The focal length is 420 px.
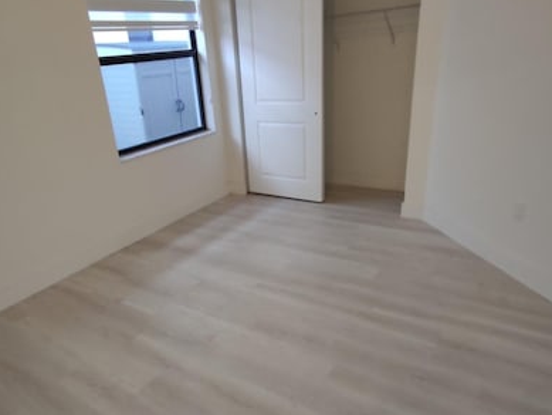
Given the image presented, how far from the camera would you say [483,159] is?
9.22ft

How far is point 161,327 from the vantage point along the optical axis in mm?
2206

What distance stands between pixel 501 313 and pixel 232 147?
2.79m

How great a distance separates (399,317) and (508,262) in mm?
896

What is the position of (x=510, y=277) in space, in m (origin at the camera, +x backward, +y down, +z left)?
(-2.62, 0.44, -1.41)

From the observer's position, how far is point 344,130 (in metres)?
4.46

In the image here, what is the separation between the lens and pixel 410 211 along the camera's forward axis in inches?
141

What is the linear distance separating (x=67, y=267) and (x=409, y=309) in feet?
7.33

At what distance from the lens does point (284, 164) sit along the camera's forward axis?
405cm

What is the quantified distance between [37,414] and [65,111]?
72.6 inches

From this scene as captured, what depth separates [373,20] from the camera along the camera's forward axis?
399 cm

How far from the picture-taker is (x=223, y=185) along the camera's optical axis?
428 cm

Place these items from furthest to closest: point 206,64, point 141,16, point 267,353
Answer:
1. point 206,64
2. point 141,16
3. point 267,353

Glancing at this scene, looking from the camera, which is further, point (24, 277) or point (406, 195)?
point (406, 195)

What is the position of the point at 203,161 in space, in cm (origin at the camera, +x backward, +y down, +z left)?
(-394, -42, 69)

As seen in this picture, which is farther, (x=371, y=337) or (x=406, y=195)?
(x=406, y=195)

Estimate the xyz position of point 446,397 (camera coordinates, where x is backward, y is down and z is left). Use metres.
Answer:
(-1.72, 0.78, -0.69)

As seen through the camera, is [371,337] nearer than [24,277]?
Yes

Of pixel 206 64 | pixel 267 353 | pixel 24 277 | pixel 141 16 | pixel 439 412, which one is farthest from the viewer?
pixel 206 64

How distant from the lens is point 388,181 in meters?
4.38

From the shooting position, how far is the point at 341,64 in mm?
4267

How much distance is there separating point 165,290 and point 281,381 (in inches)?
42.6

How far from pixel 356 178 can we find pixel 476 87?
71.8 inches
